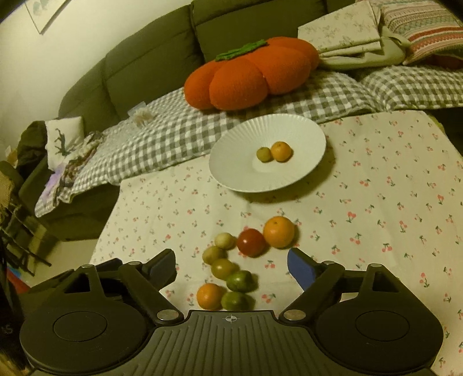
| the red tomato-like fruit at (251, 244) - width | 1.4 inches. |
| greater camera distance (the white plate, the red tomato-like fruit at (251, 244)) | The white plate. |
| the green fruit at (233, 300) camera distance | 8.9 inches. |
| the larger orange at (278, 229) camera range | 10.1 inches. |
